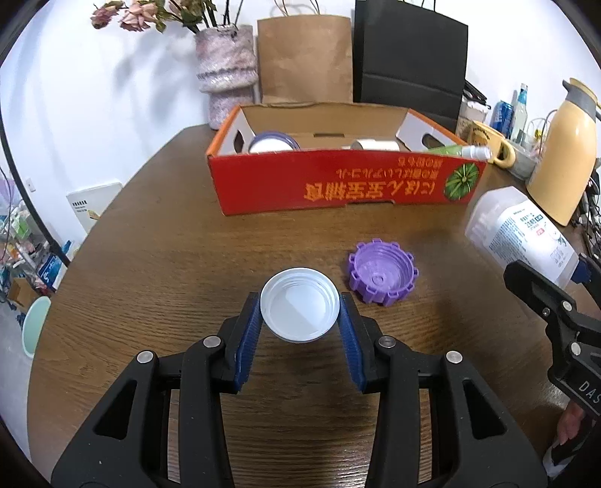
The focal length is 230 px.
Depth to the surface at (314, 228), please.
0.222 m.
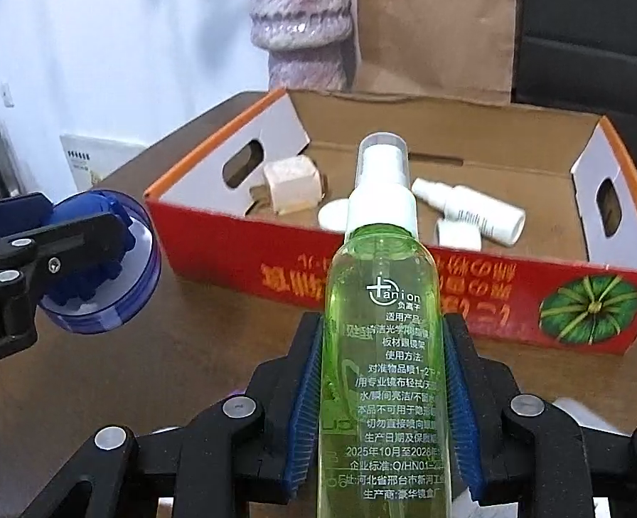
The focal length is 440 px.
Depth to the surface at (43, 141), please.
1.178 m.
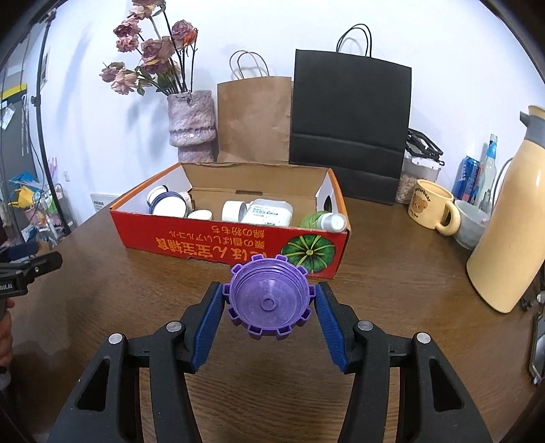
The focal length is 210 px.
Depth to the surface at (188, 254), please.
0.259 m.
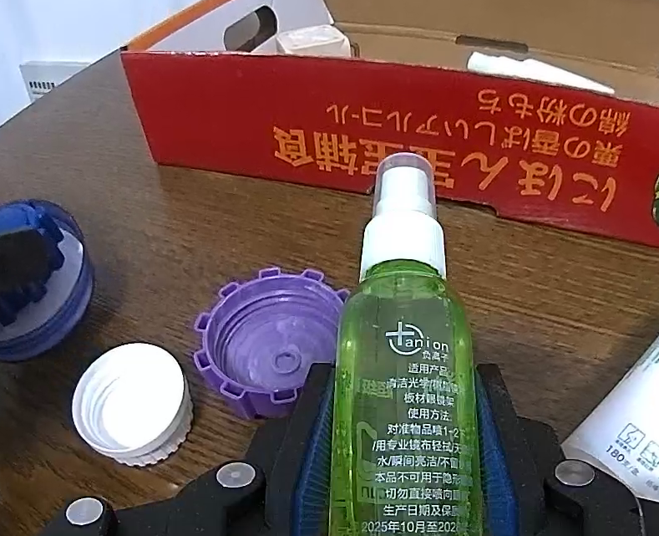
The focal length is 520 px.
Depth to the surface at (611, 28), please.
0.315 m.
